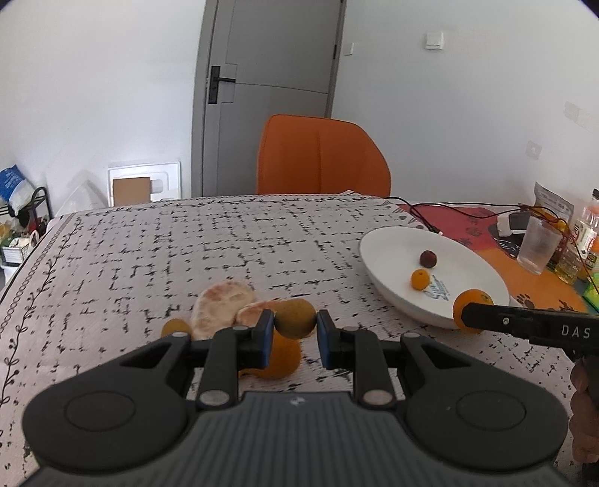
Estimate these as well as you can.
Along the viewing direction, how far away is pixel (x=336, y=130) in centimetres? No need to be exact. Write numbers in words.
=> eighty-six centimetres
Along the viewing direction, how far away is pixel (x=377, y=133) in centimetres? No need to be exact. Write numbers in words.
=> one hundred thirty-three centimetres
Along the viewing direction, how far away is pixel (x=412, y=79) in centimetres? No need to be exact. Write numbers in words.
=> one hundred three centimetres
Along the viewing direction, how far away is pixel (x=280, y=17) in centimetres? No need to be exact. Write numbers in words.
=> one hundred twenty-six centimetres
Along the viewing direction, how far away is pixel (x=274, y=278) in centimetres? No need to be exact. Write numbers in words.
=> thirty-one centimetres
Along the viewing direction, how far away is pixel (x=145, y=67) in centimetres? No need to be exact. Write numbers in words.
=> one hundred sixteen centimetres
